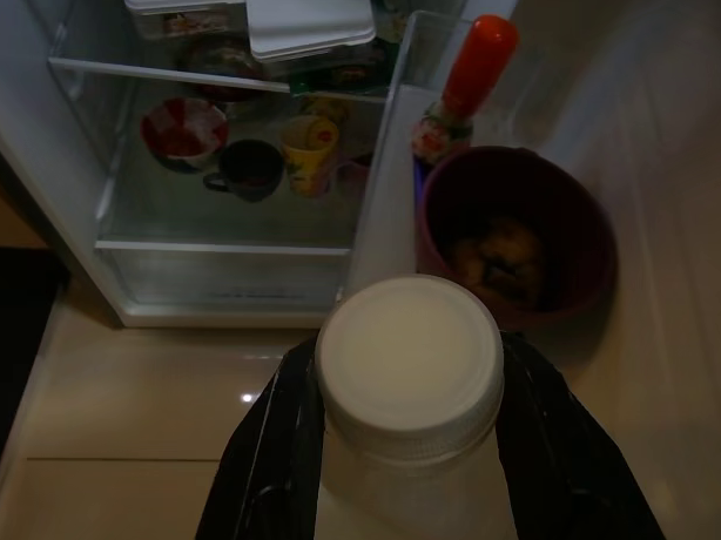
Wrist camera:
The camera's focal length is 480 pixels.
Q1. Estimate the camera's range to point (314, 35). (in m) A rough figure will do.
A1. 0.54 m

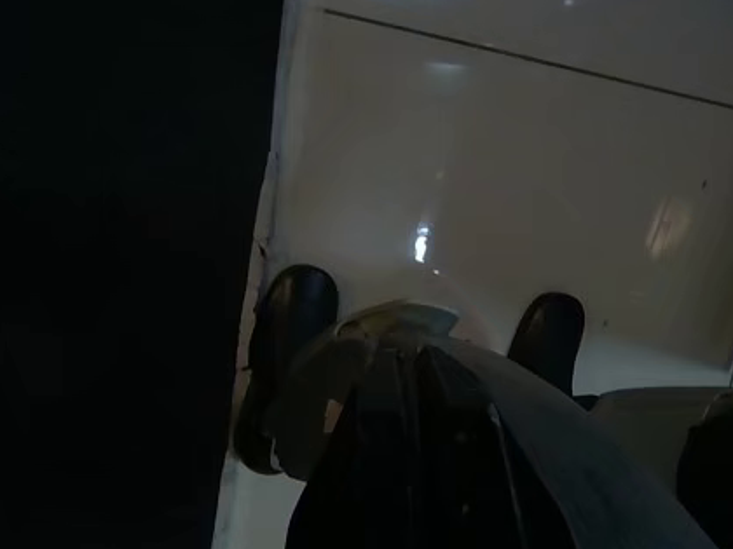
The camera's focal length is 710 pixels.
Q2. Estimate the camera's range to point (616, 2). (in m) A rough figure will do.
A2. 0.65 m

